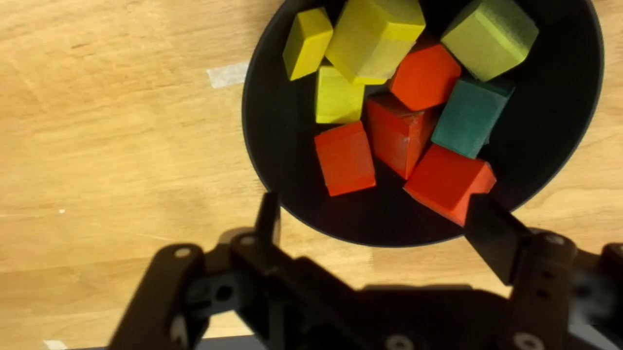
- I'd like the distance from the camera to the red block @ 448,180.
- 21.3 centimeters
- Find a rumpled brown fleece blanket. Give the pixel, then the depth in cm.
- I can't see the rumpled brown fleece blanket here.
